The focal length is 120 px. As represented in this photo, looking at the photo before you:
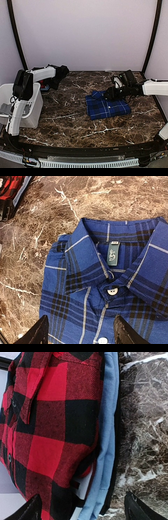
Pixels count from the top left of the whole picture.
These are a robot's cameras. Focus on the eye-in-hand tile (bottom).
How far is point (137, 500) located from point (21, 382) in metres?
0.165

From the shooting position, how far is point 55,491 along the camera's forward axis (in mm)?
95

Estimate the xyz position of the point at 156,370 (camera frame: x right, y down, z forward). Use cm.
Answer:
(7.8, -6.9, 9.9)

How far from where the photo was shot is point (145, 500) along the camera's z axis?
0.335 ft

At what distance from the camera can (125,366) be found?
12.2cm

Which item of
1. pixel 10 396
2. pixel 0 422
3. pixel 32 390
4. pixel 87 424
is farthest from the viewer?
pixel 0 422

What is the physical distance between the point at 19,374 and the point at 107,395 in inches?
4.11

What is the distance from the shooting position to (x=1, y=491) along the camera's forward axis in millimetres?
268

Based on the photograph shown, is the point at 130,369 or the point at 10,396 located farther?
the point at 10,396

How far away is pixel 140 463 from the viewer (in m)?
0.111

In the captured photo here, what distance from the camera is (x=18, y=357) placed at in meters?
0.167

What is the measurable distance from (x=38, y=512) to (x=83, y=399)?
100mm

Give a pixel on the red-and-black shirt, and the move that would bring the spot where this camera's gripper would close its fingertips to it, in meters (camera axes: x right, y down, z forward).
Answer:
(52, 429), offset (-0.028, -0.060, 0.014)

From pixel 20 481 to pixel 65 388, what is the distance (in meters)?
0.117

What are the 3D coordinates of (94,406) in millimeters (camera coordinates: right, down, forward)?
(8, -23, 92)

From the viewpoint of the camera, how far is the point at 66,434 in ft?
0.326

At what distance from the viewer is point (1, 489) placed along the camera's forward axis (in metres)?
0.269

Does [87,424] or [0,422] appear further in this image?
[0,422]
